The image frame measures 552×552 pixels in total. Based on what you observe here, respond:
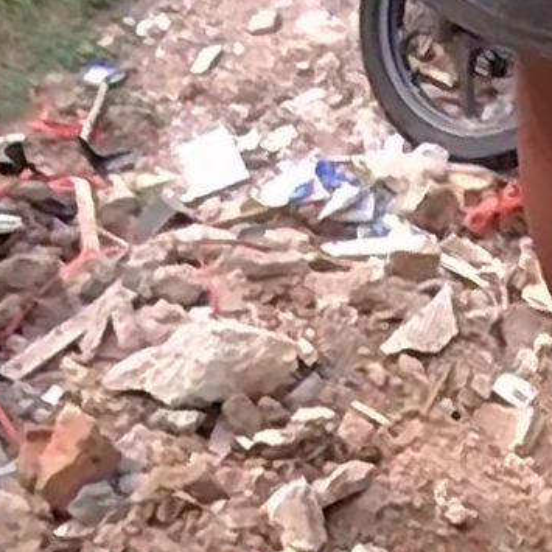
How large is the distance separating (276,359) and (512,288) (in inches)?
14.33

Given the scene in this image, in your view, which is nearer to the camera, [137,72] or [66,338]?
[66,338]

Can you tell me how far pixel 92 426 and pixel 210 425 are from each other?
6.45 inches

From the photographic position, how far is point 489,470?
3.592ft

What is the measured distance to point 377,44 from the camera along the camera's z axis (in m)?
1.632

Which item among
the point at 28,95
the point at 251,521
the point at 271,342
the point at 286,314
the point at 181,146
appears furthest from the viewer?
the point at 28,95

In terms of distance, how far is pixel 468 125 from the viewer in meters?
1.602

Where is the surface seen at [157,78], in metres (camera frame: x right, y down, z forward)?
(-0.228, -0.387, 1.979)

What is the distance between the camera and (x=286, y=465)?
96.9 centimetres

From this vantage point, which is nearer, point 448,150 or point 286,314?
point 286,314

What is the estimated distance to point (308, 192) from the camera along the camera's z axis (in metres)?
1.539

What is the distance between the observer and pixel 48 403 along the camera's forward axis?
1.128m

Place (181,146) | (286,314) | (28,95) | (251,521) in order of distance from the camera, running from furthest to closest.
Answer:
(28,95)
(181,146)
(286,314)
(251,521)

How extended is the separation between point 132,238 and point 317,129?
1.309ft

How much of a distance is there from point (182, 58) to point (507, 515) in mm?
1281

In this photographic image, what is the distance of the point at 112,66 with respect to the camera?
2020mm

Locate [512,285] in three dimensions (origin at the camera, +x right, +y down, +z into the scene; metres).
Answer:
(0.312, 0.013, 1.294)

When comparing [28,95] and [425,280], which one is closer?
[425,280]

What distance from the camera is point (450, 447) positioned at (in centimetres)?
112.2

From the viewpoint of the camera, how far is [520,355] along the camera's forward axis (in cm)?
121.3

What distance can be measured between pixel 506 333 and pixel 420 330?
0.358ft

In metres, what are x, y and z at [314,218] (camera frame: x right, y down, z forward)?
(0.060, -0.088, 1.514)

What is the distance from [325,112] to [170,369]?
78.0 cm
